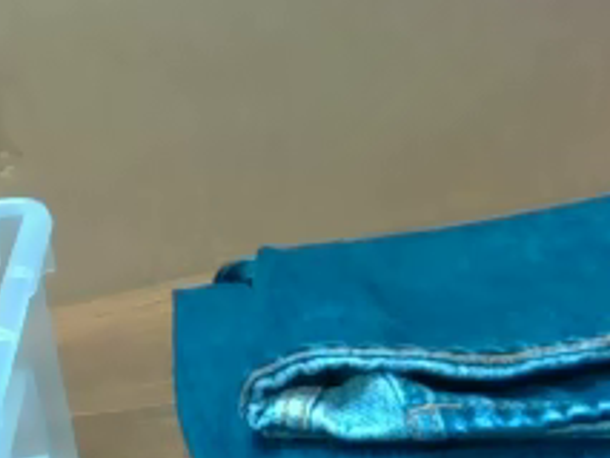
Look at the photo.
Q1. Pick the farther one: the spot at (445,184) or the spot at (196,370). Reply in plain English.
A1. Of the two, the spot at (445,184) and the spot at (196,370), the farther is the spot at (445,184).

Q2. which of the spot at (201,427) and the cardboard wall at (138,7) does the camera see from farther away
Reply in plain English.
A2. Ranking the spot at (201,427) and the cardboard wall at (138,7) by depth, the farther comes out as the cardboard wall at (138,7).

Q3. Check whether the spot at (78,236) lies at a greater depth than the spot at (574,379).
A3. yes

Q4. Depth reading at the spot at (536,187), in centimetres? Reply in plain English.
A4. The range from the camera to the spot at (536,187) is 66.2 centimetres.

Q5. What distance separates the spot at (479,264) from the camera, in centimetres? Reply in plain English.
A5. The spot at (479,264) is at a depth of 50.2 centimetres.

